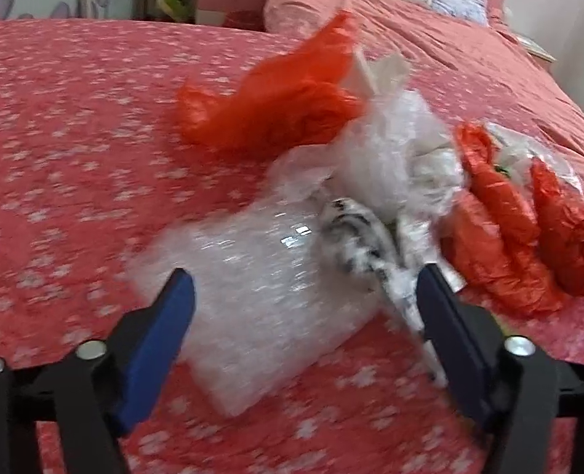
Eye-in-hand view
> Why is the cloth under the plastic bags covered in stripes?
It isn't striped; the cloth has a pattern of small pale flowers.
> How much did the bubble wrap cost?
Can't tell from the photo.
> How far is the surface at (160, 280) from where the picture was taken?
In camera coordinates, the surface at (160, 280) has a depth of 16.1 cm.
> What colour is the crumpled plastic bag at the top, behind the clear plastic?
It is bright orange-red.
